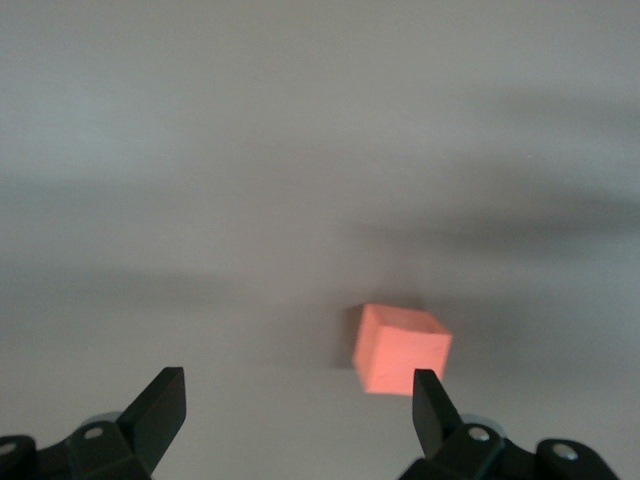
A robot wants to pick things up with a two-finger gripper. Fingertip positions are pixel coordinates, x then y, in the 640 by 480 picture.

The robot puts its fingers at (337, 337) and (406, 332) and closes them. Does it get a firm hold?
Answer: No

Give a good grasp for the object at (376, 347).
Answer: [[352, 352], [444, 324]]

